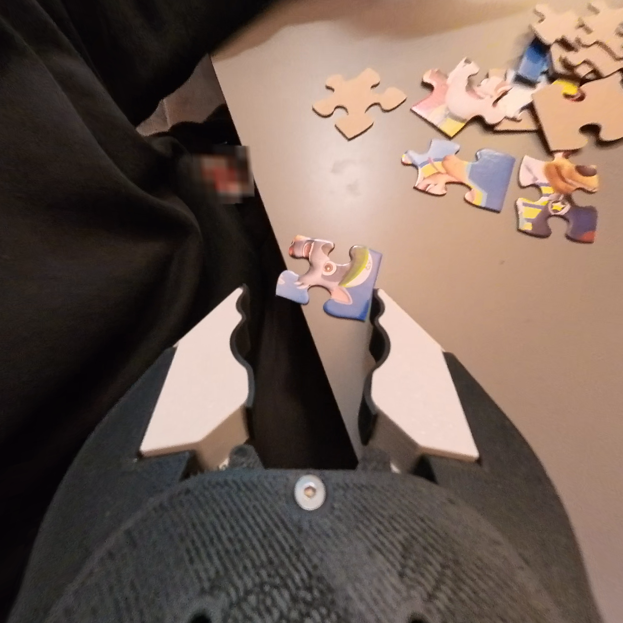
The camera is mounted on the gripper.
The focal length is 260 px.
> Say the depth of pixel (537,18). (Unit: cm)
21.2
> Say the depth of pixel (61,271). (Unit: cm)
13.5
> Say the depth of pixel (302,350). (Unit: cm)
17.0
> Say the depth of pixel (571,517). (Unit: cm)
12.6
